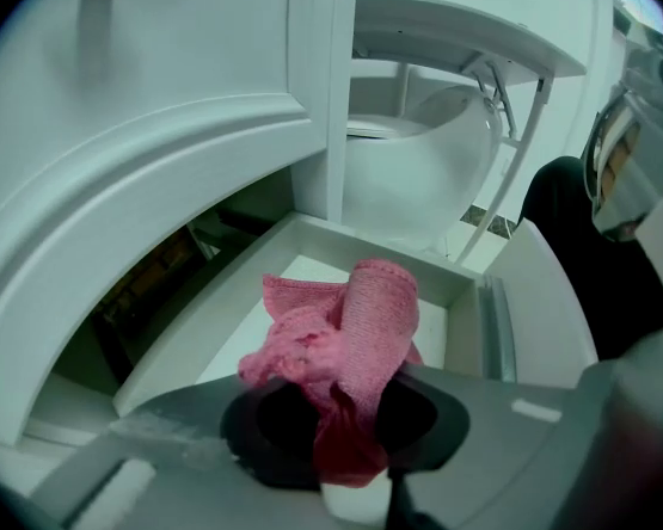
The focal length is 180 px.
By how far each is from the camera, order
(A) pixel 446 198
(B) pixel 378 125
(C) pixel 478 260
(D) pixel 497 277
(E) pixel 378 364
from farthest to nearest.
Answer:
(C) pixel 478 260 > (A) pixel 446 198 > (B) pixel 378 125 > (D) pixel 497 277 > (E) pixel 378 364

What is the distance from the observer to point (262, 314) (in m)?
0.18

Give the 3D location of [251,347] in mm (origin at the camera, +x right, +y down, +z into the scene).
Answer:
(-77, 80, 157)

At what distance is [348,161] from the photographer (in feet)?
1.46

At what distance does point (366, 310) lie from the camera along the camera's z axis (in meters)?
0.07

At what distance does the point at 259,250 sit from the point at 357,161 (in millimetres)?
400

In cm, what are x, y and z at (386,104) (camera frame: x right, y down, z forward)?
(27.6, -81.7, 70.9)

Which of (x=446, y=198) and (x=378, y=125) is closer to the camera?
(x=378, y=125)

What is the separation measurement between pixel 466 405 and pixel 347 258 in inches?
7.09

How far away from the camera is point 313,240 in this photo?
21.8 cm

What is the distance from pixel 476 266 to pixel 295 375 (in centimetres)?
87.6

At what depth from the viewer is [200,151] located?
0.06 m

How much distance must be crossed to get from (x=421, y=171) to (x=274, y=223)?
410 millimetres

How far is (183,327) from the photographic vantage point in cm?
11.1

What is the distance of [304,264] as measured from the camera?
9.17 inches

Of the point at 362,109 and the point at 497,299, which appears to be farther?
the point at 362,109

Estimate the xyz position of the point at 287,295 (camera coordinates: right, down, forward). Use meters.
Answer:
(-0.028, 0.020, 0.113)

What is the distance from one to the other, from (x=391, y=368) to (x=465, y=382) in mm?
33

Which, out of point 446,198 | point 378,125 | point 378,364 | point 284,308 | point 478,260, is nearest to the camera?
point 378,364

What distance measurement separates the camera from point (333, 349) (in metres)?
0.07

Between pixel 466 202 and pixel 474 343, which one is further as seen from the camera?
pixel 466 202

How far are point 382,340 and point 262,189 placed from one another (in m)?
0.25

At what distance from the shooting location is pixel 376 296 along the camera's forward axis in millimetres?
77
